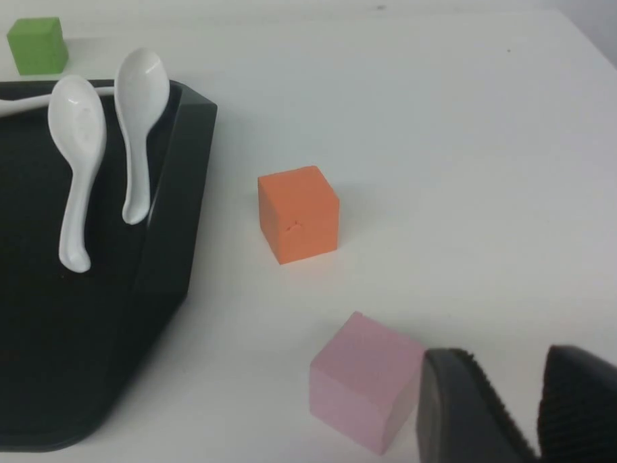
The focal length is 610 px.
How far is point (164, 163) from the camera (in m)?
0.360
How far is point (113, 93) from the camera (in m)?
0.423
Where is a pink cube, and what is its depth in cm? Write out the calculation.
Position in the image: (362, 379)
Endpoints: (335, 429), (395, 331)
Size in pixels = √((395 − 335)² + (429 − 331)²) = 115 px
Actual size ≈ 4.6 cm
Depth = focal length × actual size ÷ size in pixels = 610 × 4.6 ÷ 115 = 24.4 cm
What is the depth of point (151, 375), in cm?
27.3
